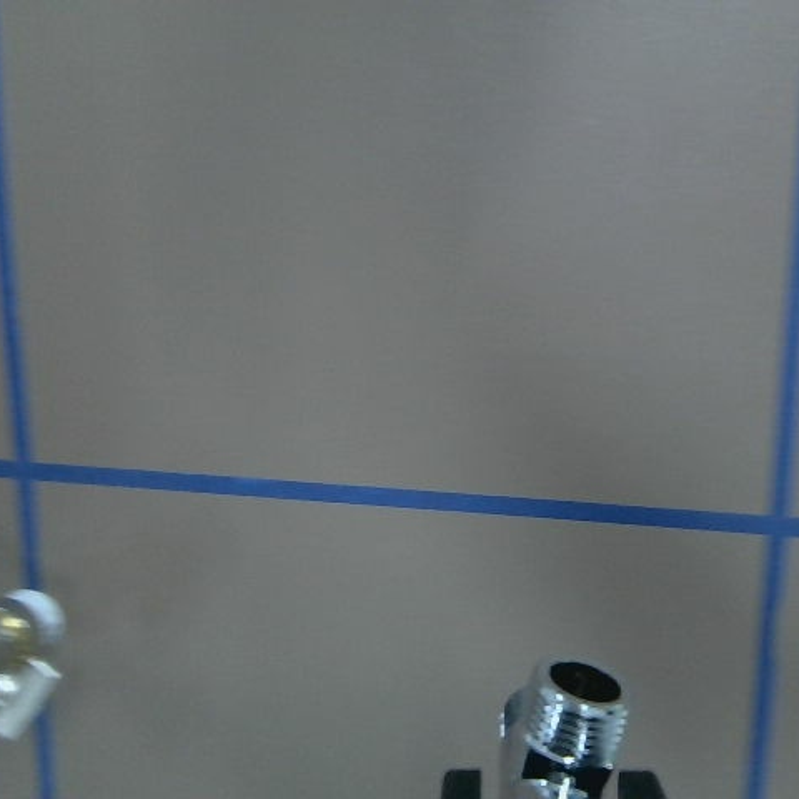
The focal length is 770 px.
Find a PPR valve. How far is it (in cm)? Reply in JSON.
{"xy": [4, 678], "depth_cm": 40.8}
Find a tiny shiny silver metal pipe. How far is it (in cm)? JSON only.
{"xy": [580, 724], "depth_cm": 14.8}
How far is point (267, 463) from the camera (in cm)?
39.2
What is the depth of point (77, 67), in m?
0.370
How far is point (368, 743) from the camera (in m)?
0.410
